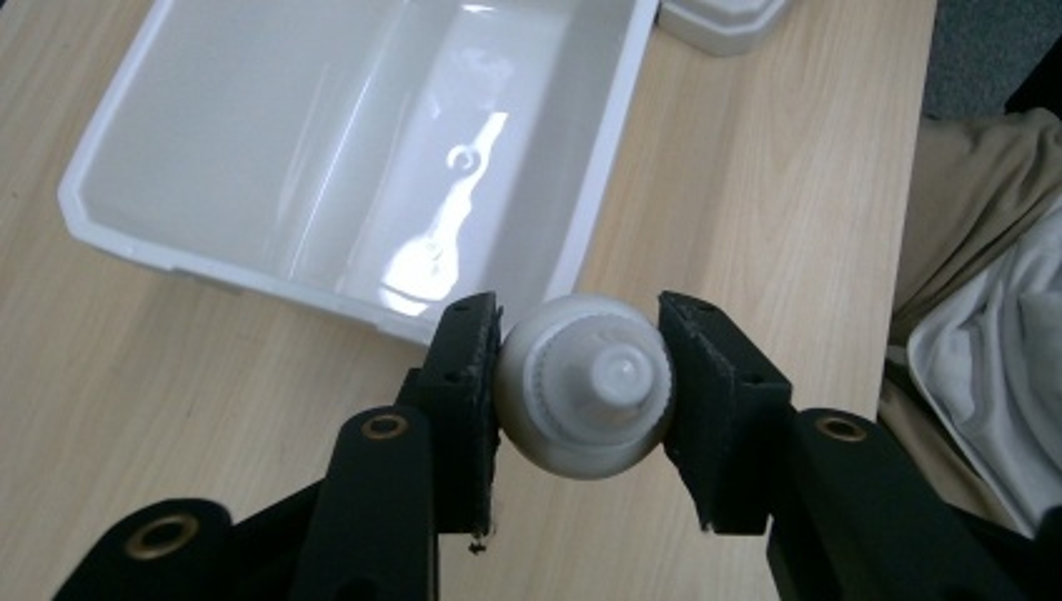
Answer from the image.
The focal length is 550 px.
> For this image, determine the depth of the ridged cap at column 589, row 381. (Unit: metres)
0.079 metres
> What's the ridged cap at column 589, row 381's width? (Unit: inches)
1.1 inches
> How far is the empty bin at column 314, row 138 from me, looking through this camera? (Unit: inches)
12.5 inches
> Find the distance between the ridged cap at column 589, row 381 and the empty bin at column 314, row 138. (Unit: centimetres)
29.5 centimetres
